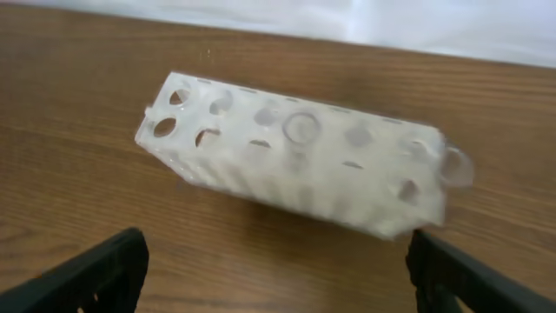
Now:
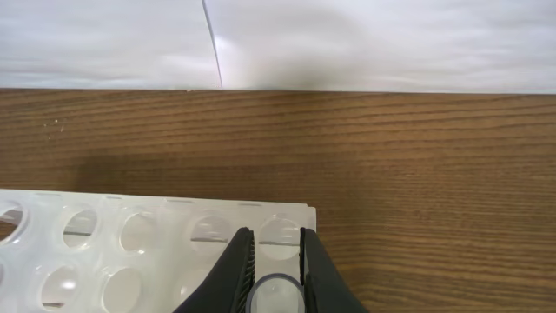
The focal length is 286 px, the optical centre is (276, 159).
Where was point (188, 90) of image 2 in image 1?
[314, 39]
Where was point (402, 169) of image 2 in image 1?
[502, 133]
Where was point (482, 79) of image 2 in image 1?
out of view
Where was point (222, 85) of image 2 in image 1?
[345, 38]
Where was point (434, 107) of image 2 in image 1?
[550, 82]
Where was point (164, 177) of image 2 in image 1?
hidden
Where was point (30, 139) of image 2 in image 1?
[189, 63]
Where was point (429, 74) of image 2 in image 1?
out of view
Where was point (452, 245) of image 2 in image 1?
[539, 205]
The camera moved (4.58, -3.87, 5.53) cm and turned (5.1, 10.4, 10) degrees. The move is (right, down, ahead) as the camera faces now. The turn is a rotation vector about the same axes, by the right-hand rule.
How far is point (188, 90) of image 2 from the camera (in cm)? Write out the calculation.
Same point in image 1: (314, 39)
Lens distortion: small
Corrected for the turn = (314, 39) rotated by (-5.1, -10.4, -10) degrees = (243, 68)
Disparity in x = 243 − 188 = 55 px
Pixels from centre = 243 − 276 = -33 px
Depth = (focal length × move right − pixels from centre × move ahead) / disparity = (286 × 4.58 − (-33) × 5.53) / 55 = (1309.88 − (-182.49)) / 55 = 1492.37 / 55 = 27.1 cm
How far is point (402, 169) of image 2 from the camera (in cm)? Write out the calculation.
Same point in image 1: (502, 133)
Lens distortion: small
Corrected for the turn = (502, 133) rotated by (-5.1, -10.4, -10) degrees = (422, 130)
Disparity in y = 130 − 169 = -39 px
Pixels from centre = 130 − 159 = -29 px
Depth = (focal length × move down − pixels from centre × move ahead) / disparity = (286 × (-3.87) − (-29) × 5.53) / (-39) = (-1106.82 − (-160.37)) / (-39) = -946.45 / (-39) = 24.3 cm
